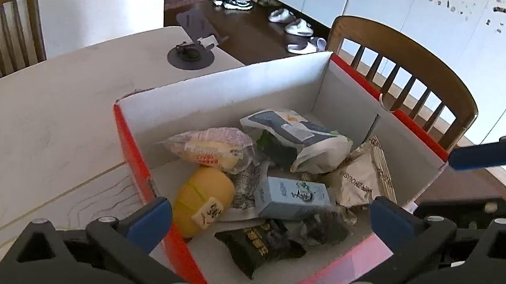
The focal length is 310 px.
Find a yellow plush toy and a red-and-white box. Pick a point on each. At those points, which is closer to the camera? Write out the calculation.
Yellow plush toy: pixel (201, 202), depth ≈ 26.6 cm
Red-and-white box: pixel (234, 91), depth ≈ 33.9 cm
Depths: 26.6 < 33.9
Answer: yellow plush toy
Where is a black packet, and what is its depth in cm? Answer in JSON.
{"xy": [262, 243], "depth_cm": 26.4}
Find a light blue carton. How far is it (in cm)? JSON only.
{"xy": [295, 196], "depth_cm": 30.1}
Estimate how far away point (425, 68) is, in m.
0.69
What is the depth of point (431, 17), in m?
1.56
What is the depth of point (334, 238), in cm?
29.1
